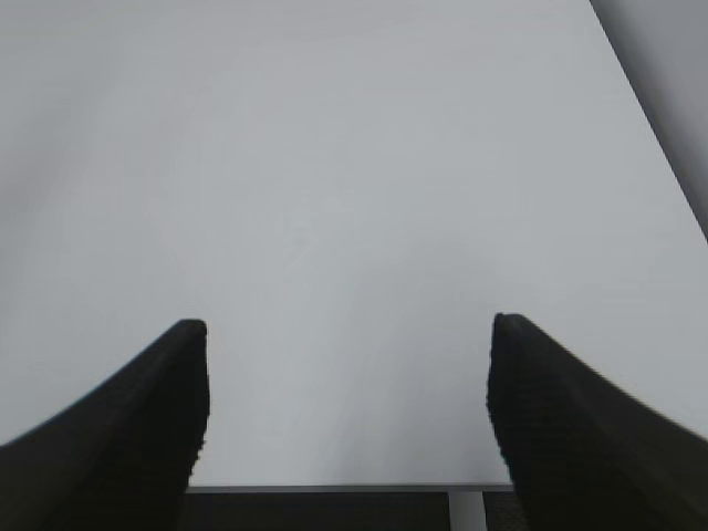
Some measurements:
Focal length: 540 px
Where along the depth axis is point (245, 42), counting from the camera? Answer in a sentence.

Point (245, 42) sits 63.6 cm from the camera.

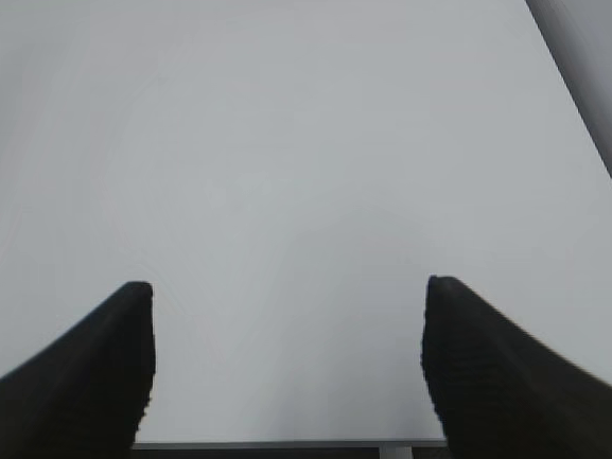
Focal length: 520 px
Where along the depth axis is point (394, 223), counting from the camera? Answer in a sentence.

Point (394, 223) sits 44.0 cm from the camera.

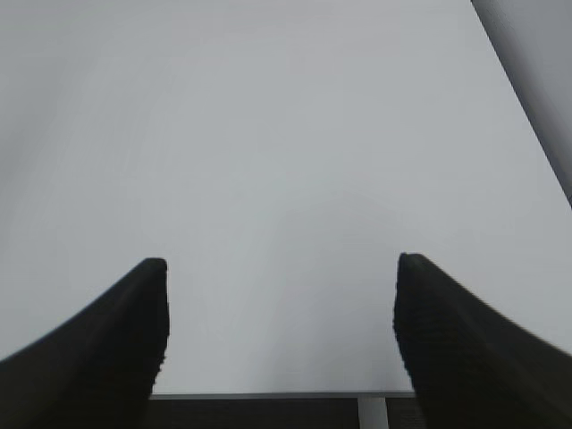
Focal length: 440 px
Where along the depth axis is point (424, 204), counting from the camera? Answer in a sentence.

Point (424, 204) sits 44.0 cm from the camera.

